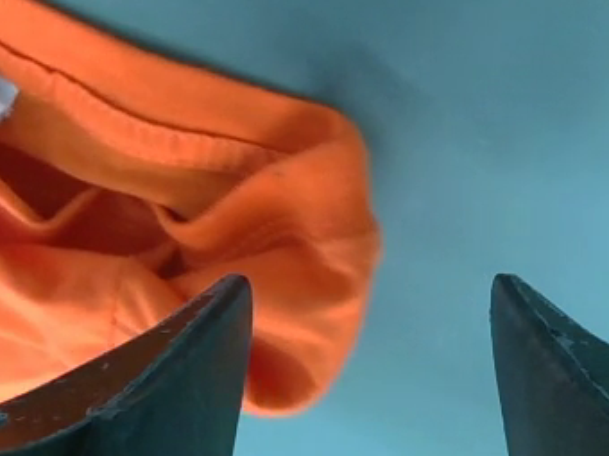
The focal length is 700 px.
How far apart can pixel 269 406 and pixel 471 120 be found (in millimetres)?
89

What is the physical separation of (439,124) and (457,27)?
2.6 cm

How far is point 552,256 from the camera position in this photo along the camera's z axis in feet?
0.606

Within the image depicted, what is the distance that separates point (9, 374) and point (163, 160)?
0.276ft

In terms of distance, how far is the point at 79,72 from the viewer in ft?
0.592

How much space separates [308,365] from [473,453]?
0.103 m

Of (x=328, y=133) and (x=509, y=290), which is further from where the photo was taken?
(x=328, y=133)

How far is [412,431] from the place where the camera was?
0.251m

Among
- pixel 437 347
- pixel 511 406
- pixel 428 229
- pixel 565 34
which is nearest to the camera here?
pixel 511 406

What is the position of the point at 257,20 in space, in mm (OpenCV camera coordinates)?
(-11, -48, 163)

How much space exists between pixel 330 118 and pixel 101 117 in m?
0.060

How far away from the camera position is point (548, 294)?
193mm

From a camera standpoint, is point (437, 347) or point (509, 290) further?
point (437, 347)

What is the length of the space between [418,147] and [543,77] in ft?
0.117

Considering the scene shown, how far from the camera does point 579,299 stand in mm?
192

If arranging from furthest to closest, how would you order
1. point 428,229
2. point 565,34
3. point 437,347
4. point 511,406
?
1. point 437,347
2. point 428,229
3. point 565,34
4. point 511,406

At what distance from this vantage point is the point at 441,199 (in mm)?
182

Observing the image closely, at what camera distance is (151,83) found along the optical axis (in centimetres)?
17.6

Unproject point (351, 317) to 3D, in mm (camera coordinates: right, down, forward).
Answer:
(12, 22, 174)

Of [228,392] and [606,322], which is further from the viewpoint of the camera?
[606,322]

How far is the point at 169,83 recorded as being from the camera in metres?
0.175

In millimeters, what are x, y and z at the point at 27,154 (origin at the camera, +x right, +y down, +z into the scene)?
(-74, -20, 198)

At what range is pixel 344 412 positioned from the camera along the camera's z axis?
0.832ft
